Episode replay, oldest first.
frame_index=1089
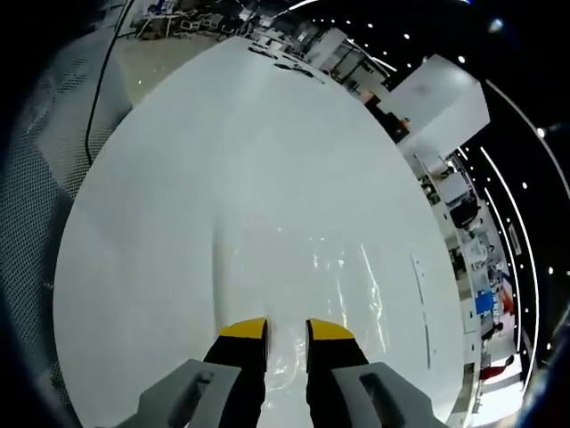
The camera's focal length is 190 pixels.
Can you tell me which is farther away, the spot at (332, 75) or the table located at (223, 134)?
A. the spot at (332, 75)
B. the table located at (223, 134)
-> A
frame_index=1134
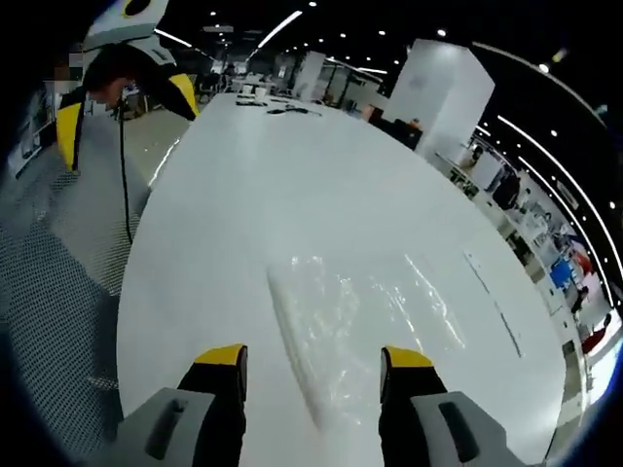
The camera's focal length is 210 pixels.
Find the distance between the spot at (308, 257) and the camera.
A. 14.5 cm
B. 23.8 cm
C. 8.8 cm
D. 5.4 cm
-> B
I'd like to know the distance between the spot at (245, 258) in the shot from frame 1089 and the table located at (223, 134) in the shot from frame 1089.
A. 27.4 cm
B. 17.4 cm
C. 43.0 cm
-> B
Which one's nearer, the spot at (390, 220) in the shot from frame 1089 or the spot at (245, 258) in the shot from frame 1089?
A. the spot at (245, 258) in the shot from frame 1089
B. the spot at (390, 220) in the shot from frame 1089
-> A
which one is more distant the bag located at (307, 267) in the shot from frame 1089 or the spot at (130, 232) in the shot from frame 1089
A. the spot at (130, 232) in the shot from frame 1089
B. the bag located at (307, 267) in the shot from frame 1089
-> B
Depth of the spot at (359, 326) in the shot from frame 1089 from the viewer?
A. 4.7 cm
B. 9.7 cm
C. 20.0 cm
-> C
